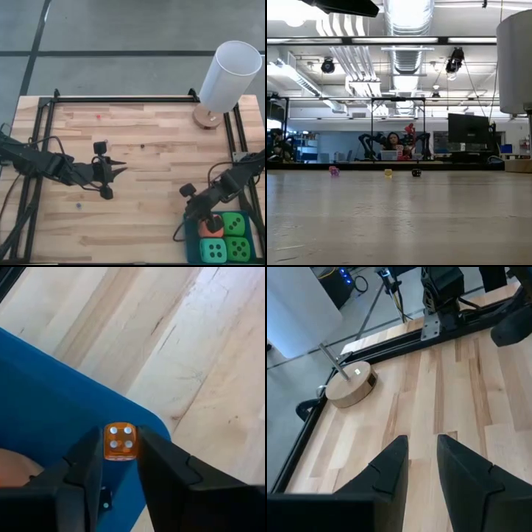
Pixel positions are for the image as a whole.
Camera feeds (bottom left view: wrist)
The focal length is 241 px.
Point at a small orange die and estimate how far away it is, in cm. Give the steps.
Pixel: (120, 441)
Edge pixels: (121, 422), (121, 460)
Size in pixels = 460 - 422 = 38 px
Actual size ≈ 1.6 cm
Depth = focal length × actual size / size in pixels = 241 × 1.6 / 38 = 10.1 cm
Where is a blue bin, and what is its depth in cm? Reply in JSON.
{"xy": [13, 392], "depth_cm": 19.7}
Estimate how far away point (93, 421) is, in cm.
18.4
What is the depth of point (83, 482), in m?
0.060
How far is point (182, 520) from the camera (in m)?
0.061
